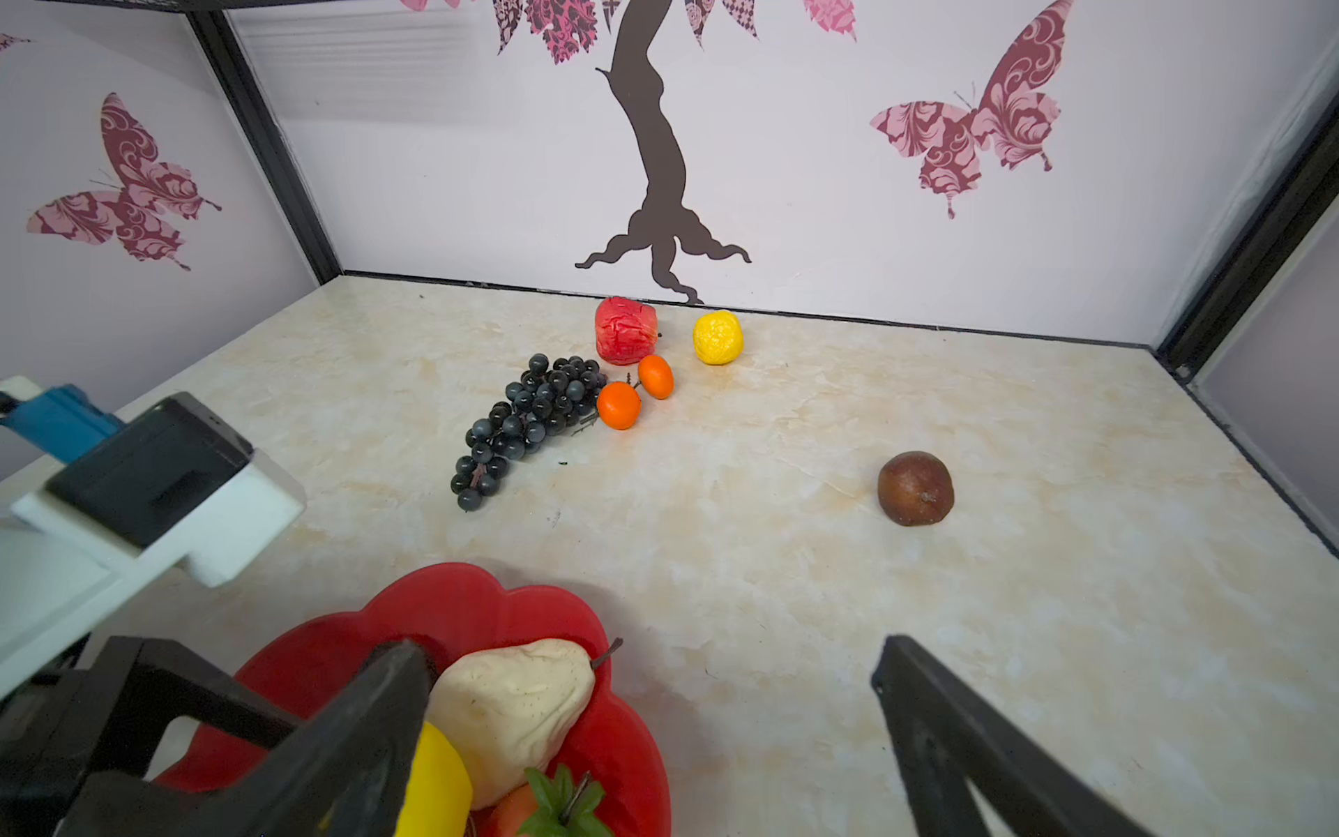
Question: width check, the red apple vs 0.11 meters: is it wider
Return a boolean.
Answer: False

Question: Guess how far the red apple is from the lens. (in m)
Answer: 0.498

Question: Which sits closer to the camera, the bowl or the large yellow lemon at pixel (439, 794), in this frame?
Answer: large yellow lemon

